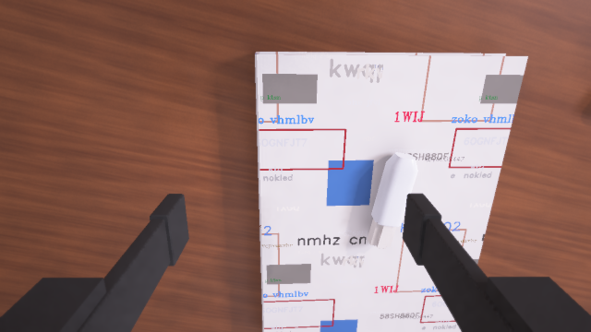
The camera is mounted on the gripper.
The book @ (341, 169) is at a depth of 19.0 centimeters.
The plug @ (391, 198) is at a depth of 18.3 centimeters.
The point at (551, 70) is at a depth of 19.7 centimeters.
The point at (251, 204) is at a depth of 21.6 centimeters.
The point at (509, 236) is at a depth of 23.6 centimeters.
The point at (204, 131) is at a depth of 19.7 centimeters.
